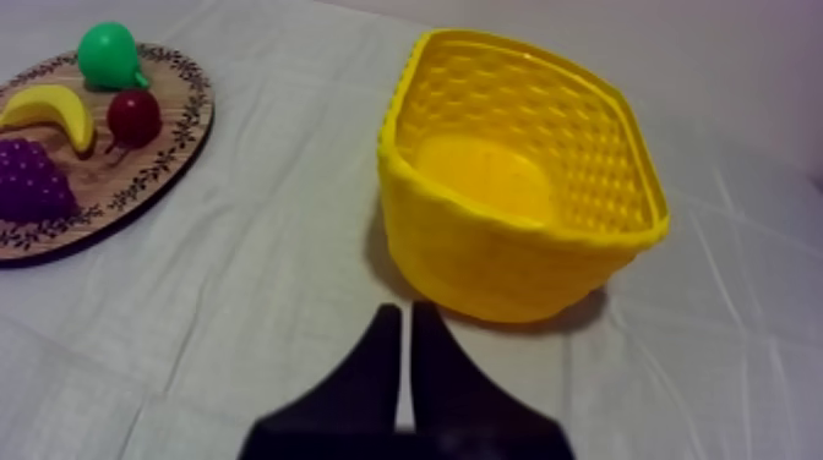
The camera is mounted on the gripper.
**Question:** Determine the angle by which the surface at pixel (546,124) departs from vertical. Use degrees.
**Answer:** about 13°

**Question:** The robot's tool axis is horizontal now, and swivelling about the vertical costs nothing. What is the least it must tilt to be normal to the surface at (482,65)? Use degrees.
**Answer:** about 5°

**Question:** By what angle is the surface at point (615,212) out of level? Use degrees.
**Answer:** about 76°

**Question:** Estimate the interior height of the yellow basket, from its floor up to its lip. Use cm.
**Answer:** about 10.4 cm

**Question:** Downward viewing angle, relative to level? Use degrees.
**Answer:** about 48°

